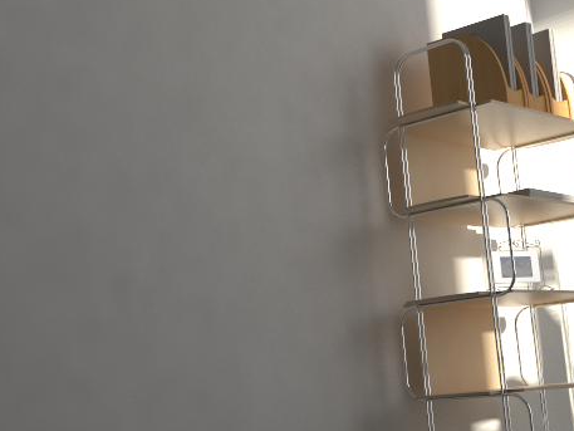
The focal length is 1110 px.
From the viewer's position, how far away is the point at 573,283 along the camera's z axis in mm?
4570

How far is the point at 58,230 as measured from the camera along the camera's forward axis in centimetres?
234

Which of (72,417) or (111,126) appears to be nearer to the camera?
(72,417)

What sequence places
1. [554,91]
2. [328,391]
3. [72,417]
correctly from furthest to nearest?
[554,91] → [328,391] → [72,417]

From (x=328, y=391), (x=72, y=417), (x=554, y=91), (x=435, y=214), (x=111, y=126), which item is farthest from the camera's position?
(x=554, y=91)

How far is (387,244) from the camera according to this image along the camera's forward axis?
316 cm

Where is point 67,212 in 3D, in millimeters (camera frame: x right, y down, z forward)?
(-467, -5, 2368)

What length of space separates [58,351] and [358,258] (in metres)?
1.02

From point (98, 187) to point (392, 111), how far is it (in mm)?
1139

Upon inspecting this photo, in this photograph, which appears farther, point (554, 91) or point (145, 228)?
point (554, 91)

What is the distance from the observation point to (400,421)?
121 inches

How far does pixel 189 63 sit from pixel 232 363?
73 cm

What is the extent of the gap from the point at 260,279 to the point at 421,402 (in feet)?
2.29

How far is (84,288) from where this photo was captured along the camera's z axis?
2368 millimetres

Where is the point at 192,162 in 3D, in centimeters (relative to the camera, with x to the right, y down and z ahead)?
(-22, -13, 266)

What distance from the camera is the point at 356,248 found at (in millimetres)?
3055

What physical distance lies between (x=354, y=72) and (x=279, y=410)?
102cm

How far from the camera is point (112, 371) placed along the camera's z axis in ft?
7.83

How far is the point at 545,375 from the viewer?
3.66 meters

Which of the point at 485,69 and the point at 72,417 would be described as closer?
the point at 72,417

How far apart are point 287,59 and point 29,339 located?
43.9 inches

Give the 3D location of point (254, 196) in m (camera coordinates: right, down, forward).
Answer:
(-0.08, -0.05, 2.80)

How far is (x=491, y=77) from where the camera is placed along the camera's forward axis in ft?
10.1
